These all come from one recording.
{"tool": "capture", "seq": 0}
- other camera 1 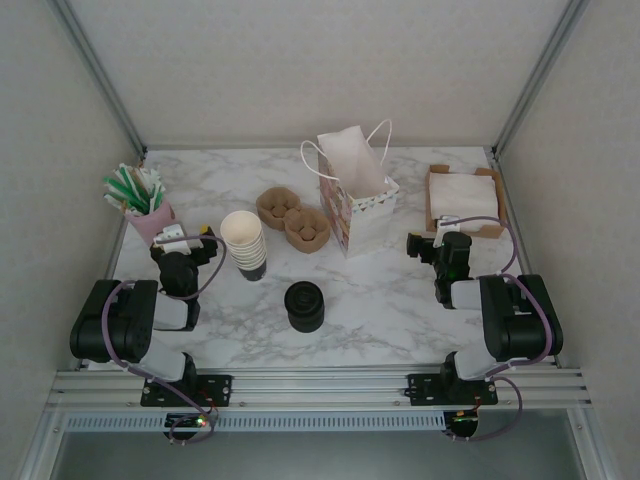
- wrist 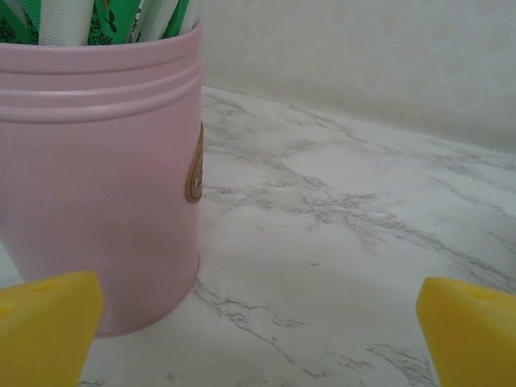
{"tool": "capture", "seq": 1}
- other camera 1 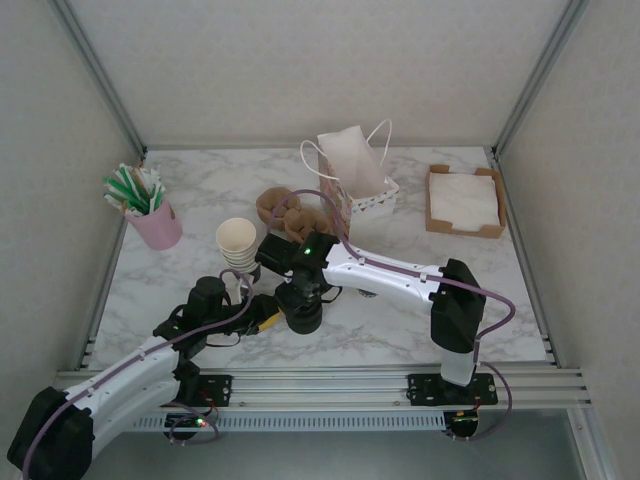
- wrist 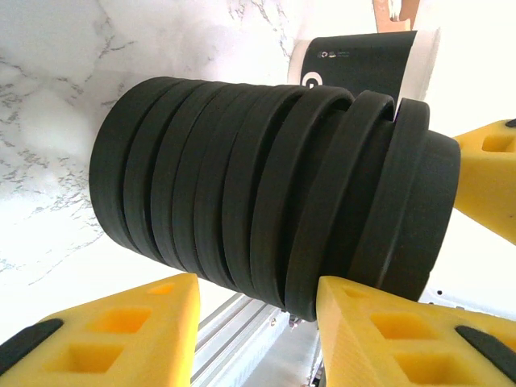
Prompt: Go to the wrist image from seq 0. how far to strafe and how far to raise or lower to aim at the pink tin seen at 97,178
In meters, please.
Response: Move 0.061 m to the left and 0.020 m up to align with the pink tin seen at 97,178.

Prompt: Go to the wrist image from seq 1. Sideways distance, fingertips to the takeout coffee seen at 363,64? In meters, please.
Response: Close to 0.076 m to the right.

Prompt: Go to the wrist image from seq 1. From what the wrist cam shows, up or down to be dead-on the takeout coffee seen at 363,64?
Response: Up, in the image.

